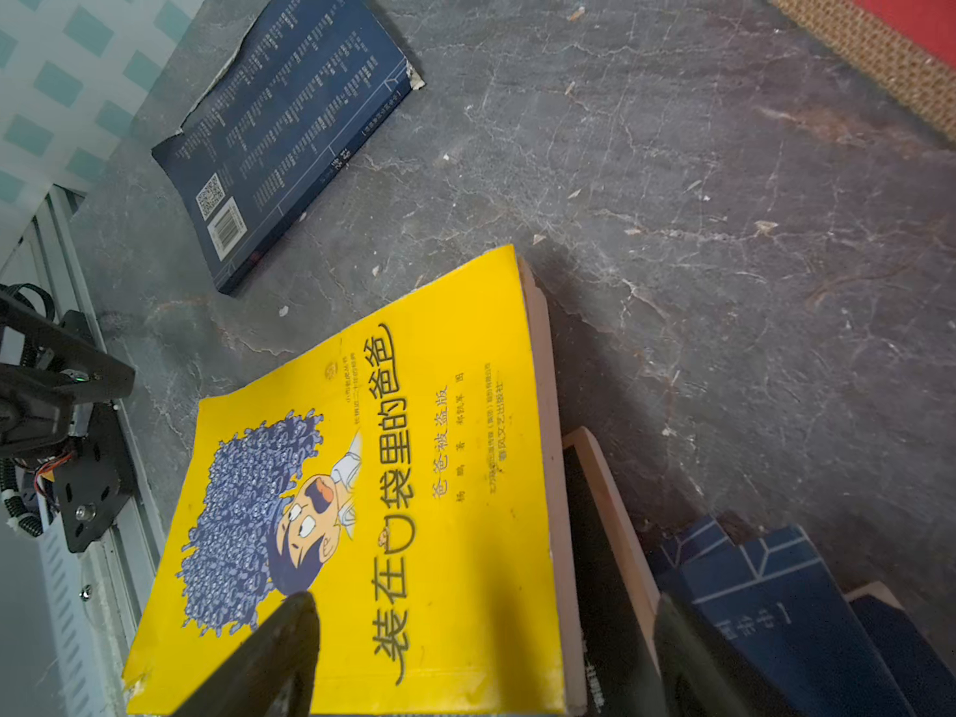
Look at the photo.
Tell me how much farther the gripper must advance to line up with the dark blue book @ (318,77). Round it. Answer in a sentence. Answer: The approach-axis offset between the TCP and the dark blue book @ (318,77) is 11 inches.
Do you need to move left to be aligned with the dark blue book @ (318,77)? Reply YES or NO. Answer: YES.
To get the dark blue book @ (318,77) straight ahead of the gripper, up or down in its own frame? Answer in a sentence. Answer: In the tool frame, pointing straight at the dark blue book @ (318,77) requires the gripper to move up.
